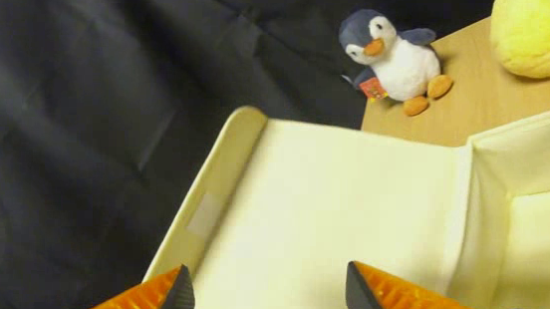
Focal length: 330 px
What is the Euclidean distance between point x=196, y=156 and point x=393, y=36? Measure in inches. Roughly 23.7 inches.
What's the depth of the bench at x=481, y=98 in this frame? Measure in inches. I'd estimate 18.4 inches.
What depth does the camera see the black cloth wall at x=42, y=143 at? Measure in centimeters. It's about 65.5 centimeters away.
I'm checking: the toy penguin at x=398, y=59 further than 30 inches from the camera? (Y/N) N
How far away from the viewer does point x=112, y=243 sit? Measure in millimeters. Maybe 694 millimeters.
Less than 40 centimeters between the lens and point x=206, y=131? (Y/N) N
